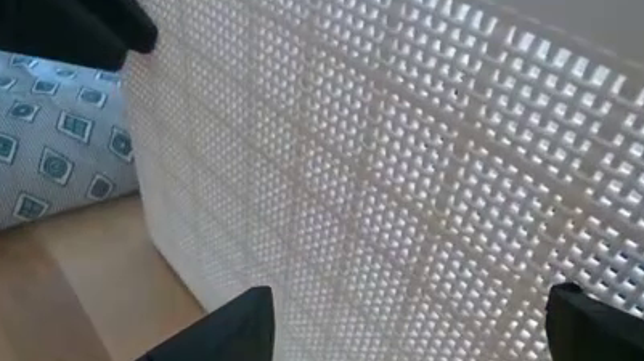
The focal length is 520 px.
Find which of pixel [586, 270] and pixel [383, 106] lies farther from the camera.
Pixel [383, 106]
Could you work out the distance between pixel [383, 106] and pixel [542, 13]?
Around 4.6 cm
Between pixel [542, 13] and pixel [482, 206], which is nearer the lens?
Pixel [542, 13]
In the actual world, pixel [402, 92] is how far from pixel [482, 206]?
Around 3.2 cm
